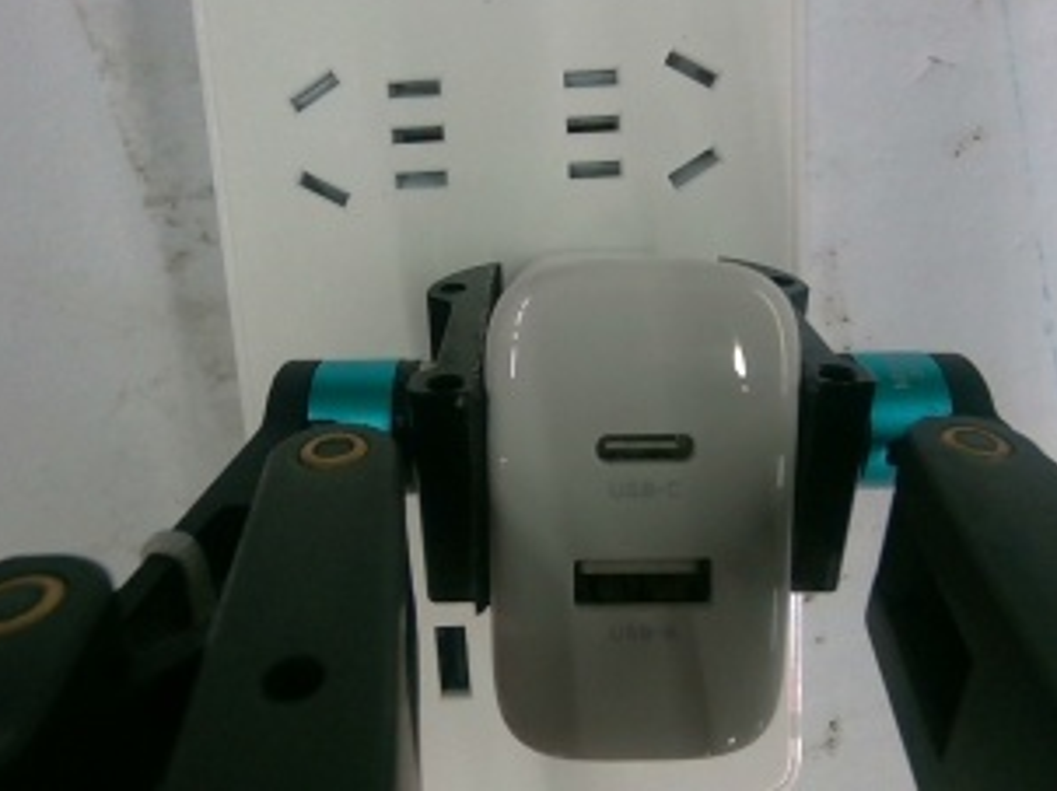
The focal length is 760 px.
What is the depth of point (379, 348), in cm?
11.5
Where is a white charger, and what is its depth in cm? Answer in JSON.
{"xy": [645, 348], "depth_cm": 8.2}
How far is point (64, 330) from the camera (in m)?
0.145
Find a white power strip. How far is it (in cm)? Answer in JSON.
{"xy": [505, 106], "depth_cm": 10.9}
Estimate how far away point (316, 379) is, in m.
0.091
